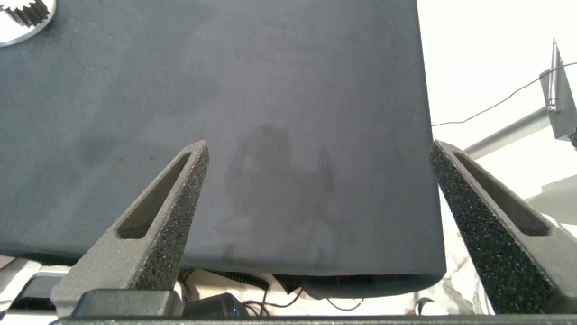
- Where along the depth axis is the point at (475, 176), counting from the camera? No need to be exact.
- ~4 inches
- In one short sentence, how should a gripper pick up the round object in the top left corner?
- It should grasp the object gently by opposite sides of its outer rim.
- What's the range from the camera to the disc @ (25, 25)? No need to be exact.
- ~14 inches
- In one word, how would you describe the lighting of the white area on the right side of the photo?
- Bright
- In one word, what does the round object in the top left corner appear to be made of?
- Metal
